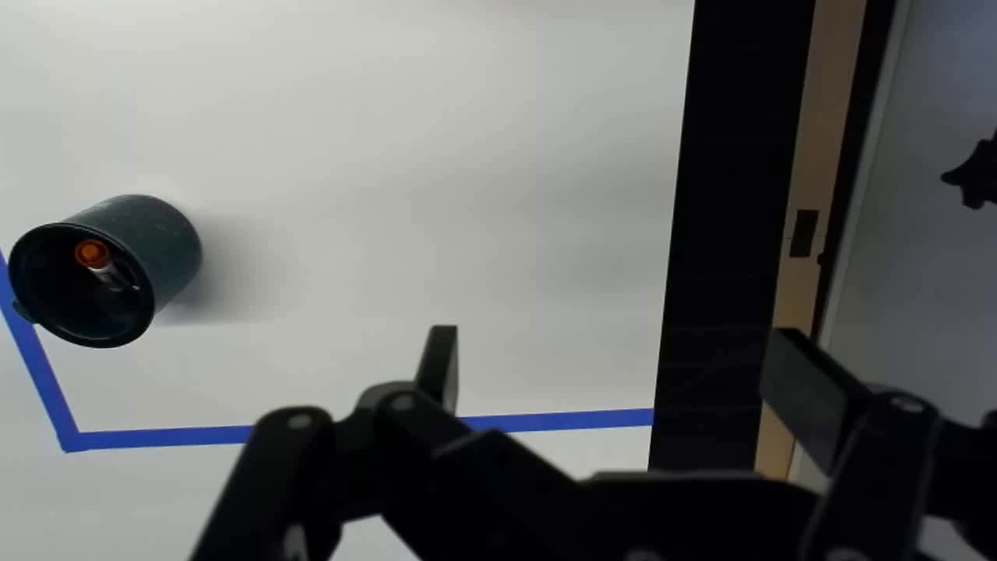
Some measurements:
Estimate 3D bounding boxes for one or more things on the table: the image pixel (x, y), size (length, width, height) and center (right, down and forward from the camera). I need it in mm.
- dark green mug: [99, 276], [107, 103, 105], [-317, -13, 474] mm

